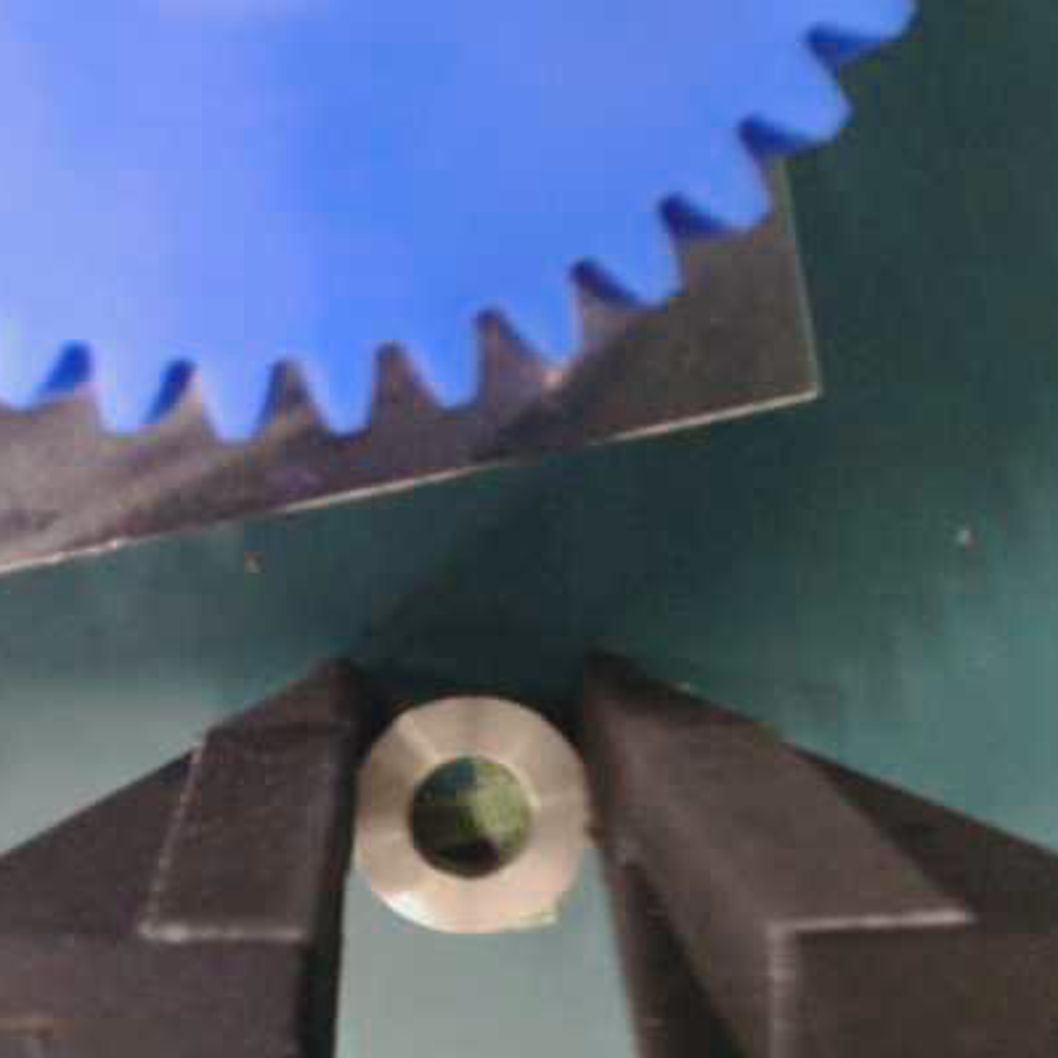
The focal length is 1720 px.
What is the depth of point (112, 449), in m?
0.140
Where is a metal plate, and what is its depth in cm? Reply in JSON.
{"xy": [57, 531], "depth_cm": 14.1}
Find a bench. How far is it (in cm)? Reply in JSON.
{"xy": [1008, 531], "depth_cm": 16.6}
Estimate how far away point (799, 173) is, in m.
0.159
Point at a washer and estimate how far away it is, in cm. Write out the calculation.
Position in the image: (470, 815)
Edge pixels: (473, 698), (473, 932)
Size in pixels = 932 - 698 = 234 px
True size ~ 2.3 cm
Distance = focal length * true size / size in pixels = 1720 * 2.3 / 234 = 16.9 cm
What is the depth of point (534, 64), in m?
0.096
